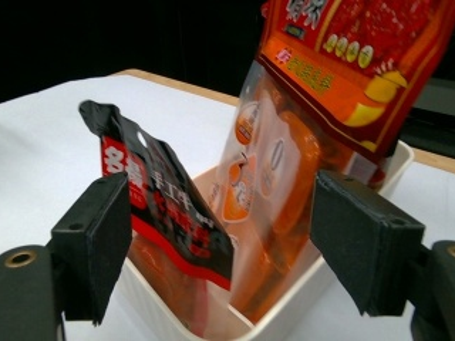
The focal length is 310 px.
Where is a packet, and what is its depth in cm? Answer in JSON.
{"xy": [179, 255], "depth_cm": 15.4}
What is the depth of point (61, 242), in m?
0.066
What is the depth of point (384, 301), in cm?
6.8
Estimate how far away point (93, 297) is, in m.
0.068
